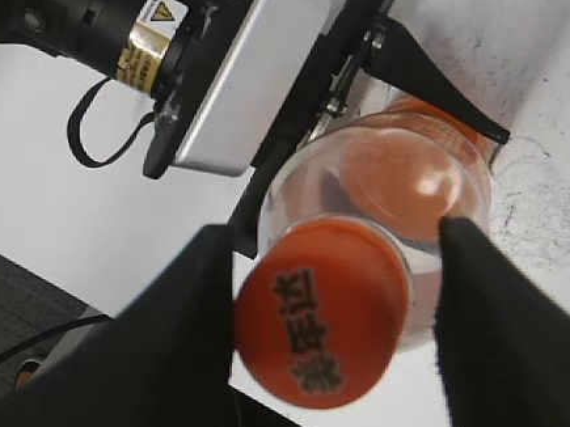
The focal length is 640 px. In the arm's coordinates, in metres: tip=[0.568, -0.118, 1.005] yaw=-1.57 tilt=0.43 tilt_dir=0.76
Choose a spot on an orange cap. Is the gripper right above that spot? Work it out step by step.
Orange cap: at (320, 328)
Spot straight below the gripper: (336, 275)
Error right in the picture ~ 0.003 m
Error up in the picture ~ -0.002 m
Picture right, in the arm's axes = (cos(yaw), sin(yaw)) = (cos(-1.57), sin(-1.57)) = (0.001, -1.000)
Picture up, in the arm's axes = (-sin(yaw), cos(yaw)) = (1.000, 0.001)
Move = error right * picture right + error up * picture up = 0.003 * (0.001, -1.000) + (-0.002) * (1.000, 0.001) = (-0.002, -0.003) m
New position = tip + move = (0.568, -0.118) + (-0.002, -0.003) = (0.566, -0.121) m
Length of the move = sqrt((-0.002)**2 + (-0.003)**2) = 0.004 m
Lined up (within 0.02 m)? 0.004 < 0.02, so yes
